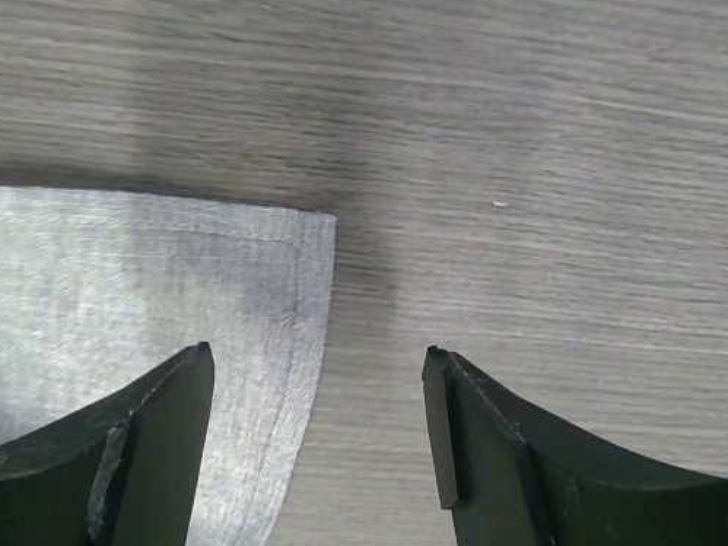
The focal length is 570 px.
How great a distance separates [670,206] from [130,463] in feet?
0.556

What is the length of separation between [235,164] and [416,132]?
0.174 feet

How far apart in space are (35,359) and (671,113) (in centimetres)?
20.8

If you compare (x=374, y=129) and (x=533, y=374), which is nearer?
(x=374, y=129)

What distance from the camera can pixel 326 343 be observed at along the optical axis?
18.2 cm

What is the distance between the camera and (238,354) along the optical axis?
180 millimetres

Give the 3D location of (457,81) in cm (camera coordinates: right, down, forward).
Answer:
(2.6, -5.4, 16.4)

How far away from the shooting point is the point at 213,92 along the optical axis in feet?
0.519

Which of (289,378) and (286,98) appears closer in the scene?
(286,98)

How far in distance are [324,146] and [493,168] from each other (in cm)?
5.0

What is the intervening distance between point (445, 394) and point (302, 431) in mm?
73

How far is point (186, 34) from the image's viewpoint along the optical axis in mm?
153

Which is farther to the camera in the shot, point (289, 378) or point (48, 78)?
point (289, 378)

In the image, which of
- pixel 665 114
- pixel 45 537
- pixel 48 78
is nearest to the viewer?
pixel 45 537

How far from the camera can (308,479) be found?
19.6 cm

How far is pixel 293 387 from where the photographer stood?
0.184m

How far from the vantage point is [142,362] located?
178 millimetres

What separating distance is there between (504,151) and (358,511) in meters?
0.132

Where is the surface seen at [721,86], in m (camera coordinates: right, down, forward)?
(0.104, -0.054, 0.173)

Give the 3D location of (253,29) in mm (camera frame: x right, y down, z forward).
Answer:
(-30, -66, 155)

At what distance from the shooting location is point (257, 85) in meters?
0.159

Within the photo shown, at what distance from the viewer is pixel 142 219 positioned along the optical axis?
0.162m

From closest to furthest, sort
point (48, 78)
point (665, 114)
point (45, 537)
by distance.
1. point (45, 537)
2. point (48, 78)
3. point (665, 114)
